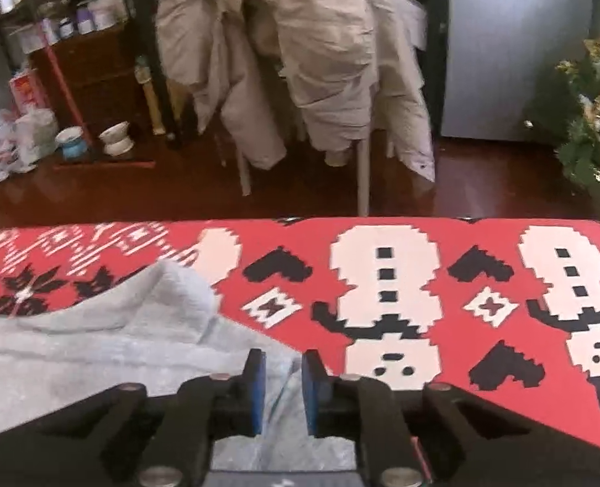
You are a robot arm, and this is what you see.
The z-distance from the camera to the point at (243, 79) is 870 mm.
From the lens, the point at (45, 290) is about 261 mm away.
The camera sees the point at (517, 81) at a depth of 1127 mm.
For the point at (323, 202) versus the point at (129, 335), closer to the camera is the point at (129, 335).
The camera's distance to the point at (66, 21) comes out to 1304 mm.
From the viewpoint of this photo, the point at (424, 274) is 241 mm away.
